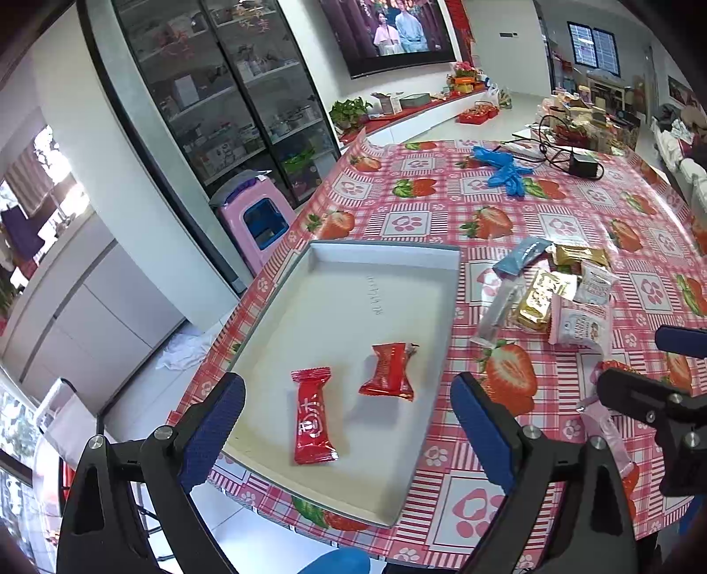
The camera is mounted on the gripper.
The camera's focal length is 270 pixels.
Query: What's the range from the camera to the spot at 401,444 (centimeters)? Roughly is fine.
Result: It's roughly 20 centimeters from the lens.
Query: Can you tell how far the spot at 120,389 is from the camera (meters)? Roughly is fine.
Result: It's about 1.13 meters away.
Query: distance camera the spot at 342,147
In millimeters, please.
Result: Estimated at 1629 millimeters.
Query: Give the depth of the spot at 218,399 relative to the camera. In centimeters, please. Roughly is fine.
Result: Roughly 9 centimeters.
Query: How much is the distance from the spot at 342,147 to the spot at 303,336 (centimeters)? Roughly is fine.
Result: Looks like 171 centimeters.
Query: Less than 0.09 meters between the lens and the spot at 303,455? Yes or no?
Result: No
